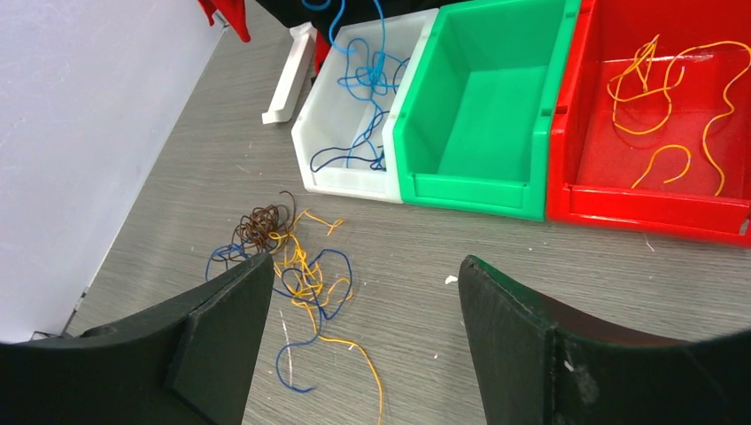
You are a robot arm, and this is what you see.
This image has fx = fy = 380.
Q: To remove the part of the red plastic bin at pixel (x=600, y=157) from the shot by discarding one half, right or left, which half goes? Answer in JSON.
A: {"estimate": "right"}
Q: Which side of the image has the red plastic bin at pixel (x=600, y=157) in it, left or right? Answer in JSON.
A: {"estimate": "right"}
